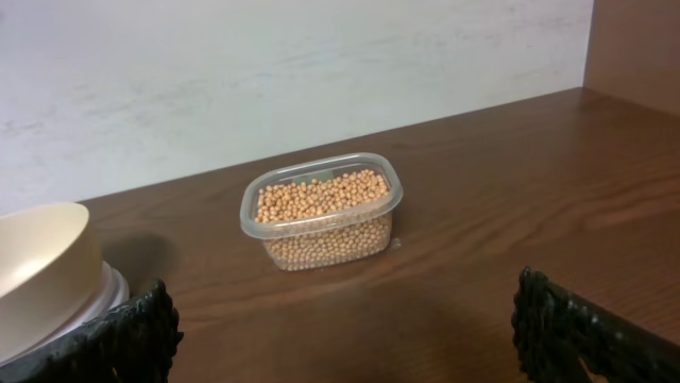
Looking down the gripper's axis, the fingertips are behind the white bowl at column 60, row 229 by 23 centimeters.
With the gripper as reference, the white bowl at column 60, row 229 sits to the left.
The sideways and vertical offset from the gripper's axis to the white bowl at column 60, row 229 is 29 centimeters to the left and 11 centimeters down.
